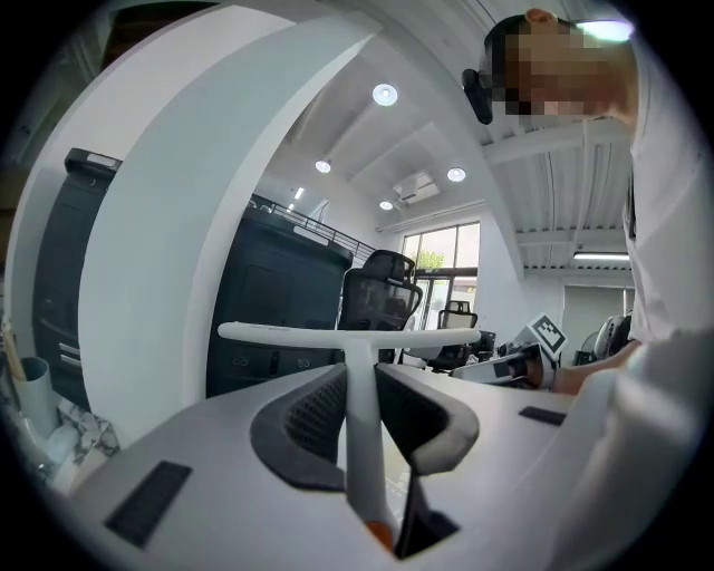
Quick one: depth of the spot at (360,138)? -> That's 387.4 centimeters.
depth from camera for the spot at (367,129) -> It's roughly 355.1 centimeters from the lens.
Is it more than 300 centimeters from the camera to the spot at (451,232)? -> yes
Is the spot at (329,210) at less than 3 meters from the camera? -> no
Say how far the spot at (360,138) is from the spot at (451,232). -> approx 416.3 centimeters
